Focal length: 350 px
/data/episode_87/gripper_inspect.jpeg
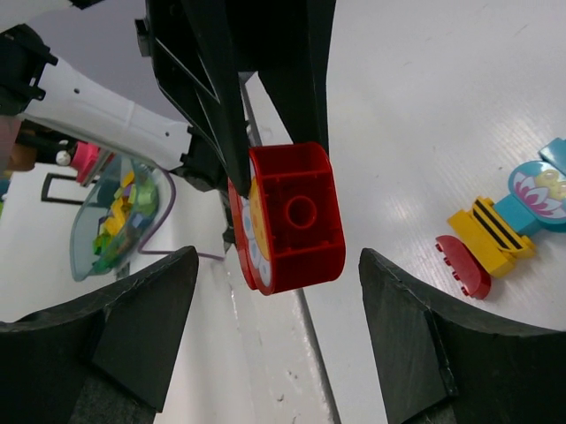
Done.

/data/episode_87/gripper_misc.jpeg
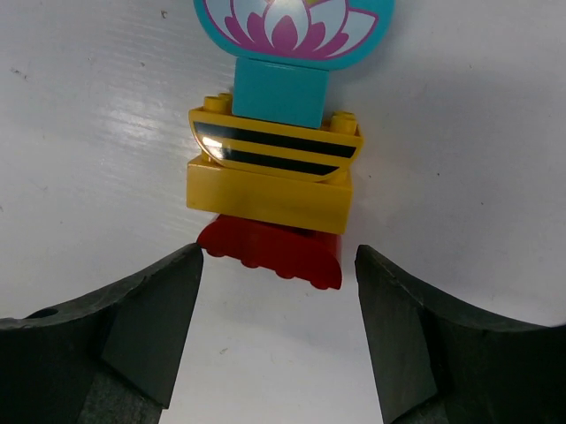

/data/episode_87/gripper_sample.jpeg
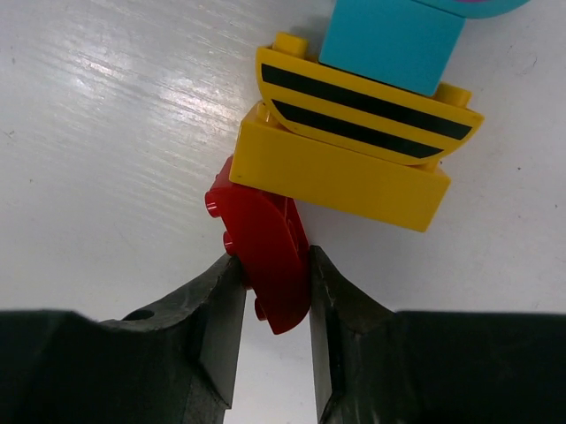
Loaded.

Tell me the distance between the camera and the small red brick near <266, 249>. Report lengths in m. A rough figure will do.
About 0.12 m

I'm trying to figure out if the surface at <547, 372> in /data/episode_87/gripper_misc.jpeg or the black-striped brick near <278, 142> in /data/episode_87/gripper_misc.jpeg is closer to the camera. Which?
The surface at <547, 372> in /data/episode_87/gripper_misc.jpeg

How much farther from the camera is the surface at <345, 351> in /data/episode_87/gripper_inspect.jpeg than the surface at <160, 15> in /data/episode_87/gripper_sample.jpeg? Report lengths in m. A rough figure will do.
0.30 m

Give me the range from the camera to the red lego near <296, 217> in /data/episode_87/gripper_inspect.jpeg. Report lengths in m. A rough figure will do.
About 0.14 m

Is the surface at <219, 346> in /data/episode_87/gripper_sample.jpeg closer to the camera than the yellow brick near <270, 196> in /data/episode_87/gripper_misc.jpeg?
Yes

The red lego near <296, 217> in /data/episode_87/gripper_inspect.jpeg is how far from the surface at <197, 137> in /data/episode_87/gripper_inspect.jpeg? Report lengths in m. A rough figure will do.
About 0.43 m

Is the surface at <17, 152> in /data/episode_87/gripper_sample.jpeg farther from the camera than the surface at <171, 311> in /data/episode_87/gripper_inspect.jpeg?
Yes

